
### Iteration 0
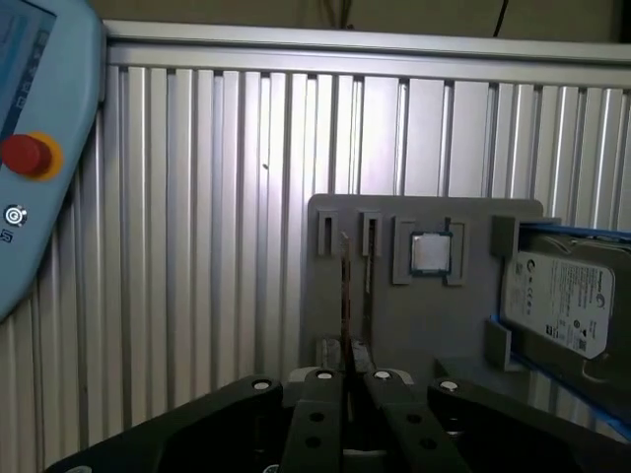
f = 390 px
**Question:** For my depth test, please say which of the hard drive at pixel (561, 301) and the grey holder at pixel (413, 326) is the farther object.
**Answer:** the grey holder

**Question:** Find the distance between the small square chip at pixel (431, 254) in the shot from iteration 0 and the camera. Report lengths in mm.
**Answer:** about 326 mm

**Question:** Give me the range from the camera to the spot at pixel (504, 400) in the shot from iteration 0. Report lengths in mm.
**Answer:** about 100 mm


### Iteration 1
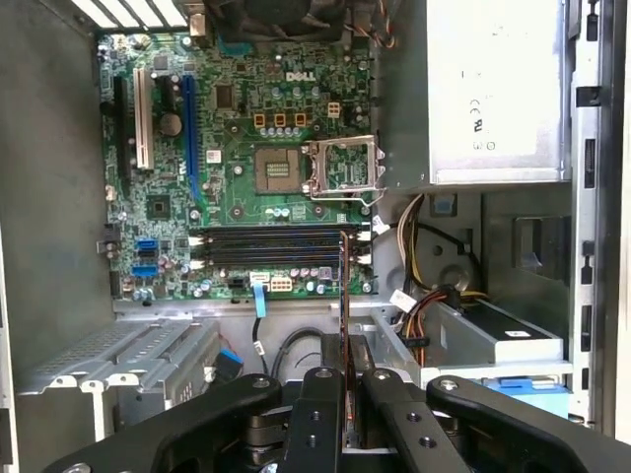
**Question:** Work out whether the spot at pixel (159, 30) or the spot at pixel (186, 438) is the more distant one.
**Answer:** the spot at pixel (159, 30)

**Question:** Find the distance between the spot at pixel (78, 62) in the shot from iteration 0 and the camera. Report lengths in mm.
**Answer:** about 291 mm

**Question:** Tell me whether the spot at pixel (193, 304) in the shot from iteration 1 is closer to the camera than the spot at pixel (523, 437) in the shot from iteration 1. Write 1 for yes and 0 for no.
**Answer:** 0

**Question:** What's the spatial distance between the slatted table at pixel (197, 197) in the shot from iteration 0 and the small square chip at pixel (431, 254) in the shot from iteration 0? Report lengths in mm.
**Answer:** about 205 mm

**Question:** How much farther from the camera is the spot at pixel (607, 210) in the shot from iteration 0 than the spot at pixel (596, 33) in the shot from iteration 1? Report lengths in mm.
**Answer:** 140 mm

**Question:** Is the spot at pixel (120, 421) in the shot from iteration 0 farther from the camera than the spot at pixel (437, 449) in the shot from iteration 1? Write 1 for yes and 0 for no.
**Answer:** 1

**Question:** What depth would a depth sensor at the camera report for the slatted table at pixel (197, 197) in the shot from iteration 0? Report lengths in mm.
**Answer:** about 337 mm

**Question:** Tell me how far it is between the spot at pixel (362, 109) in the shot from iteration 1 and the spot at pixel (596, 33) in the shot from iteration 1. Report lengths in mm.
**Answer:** about 184 mm

